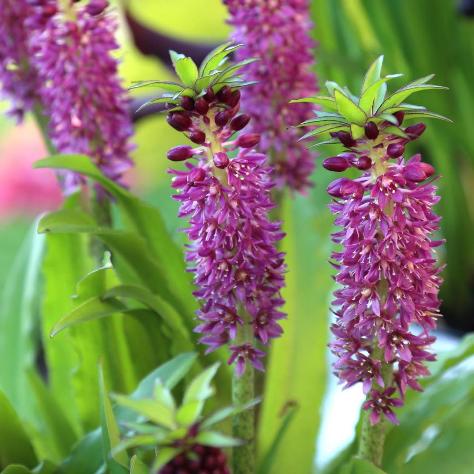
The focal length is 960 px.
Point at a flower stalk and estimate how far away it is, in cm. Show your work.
Position in the image: (381, 247)
Opposite edges: (375, 62), (381, 463)
Apparent size = √((381 − 375)² + (463 − 62)²) = 401 px
Actual size ≈ 17.8 cm
Depth = focal length × actual size / apparent size = 960 × 17.8 / 401 = 42.6 cm
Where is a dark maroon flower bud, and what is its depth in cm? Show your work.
Position in the image: (345, 188)
Opposite edges: (327, 187), (363, 189)
Apparent size = √((363 − 327)² + (189 − 187)²) = 36 px
Actual size ≈ 1.6 cm
Depth = focal length × actual size / apparent size = 960 × 1.6 / 36 = 42.7 cm
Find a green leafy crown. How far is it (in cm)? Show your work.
Position in the image: (366, 106)
Opposite edges: (298, 125), (446, 88)
Apparent size = √((446 − 298)² + (125 − 88)²) = 153 px
Actual size ≈ 6.5 cm
Depth = focal length × actual size / apparent size = 960 × 6.5 / 153 = 40.8 cm
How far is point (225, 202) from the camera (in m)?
0.431
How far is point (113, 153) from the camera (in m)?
0.581
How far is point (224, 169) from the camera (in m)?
0.436
